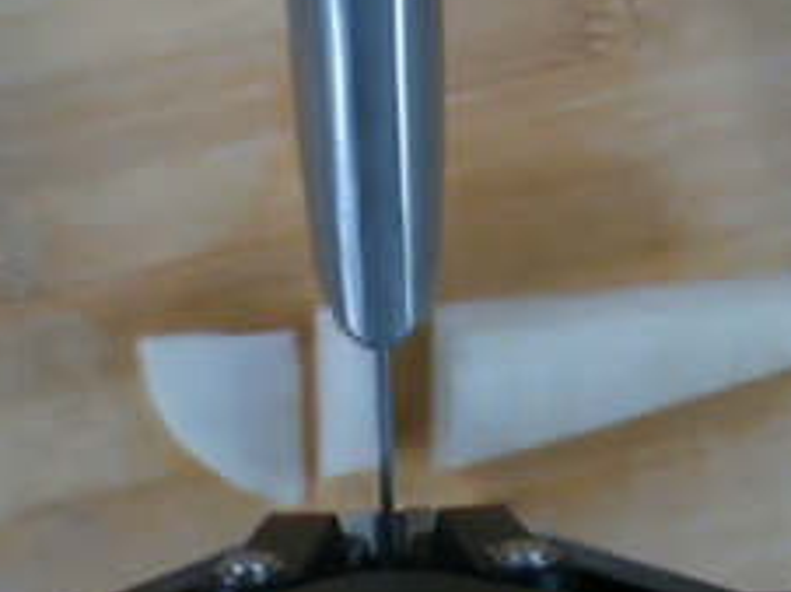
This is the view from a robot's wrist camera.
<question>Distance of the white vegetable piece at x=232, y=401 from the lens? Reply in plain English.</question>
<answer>Close to 30.8 cm.</answer>
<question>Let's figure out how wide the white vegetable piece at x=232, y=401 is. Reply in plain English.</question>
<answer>Around 2.6 cm, I'd say.</answer>
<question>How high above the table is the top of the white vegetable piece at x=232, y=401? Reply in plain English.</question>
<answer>Its top is 2.6 cm up.</answer>
